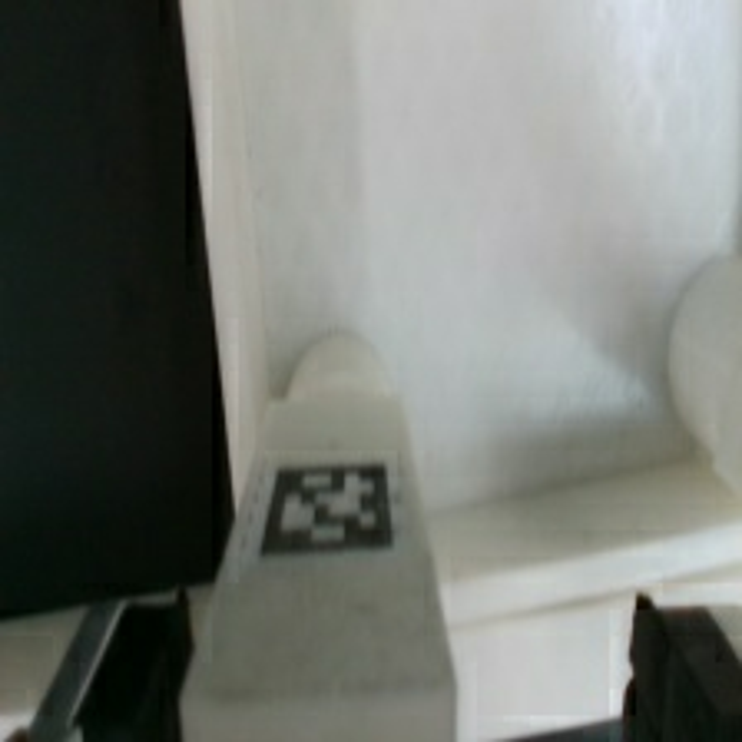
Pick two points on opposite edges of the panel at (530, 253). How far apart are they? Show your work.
Physical size ~ 13.1 cm
Edges: (263, 253), (713, 253)
Size in the image = 713 - 263 = 450 px
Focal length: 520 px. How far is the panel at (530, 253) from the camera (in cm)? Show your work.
Depth = focal length * physical size / size in the image = 520 * 13.1 / 450 = 15.1 cm
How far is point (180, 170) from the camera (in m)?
0.143
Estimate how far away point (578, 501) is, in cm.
15.6
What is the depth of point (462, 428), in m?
0.157
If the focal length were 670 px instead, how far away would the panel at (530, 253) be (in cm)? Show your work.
Depth = focal length * physical size / size in the image = 670 * 13.1 / 450 = 19.5 cm
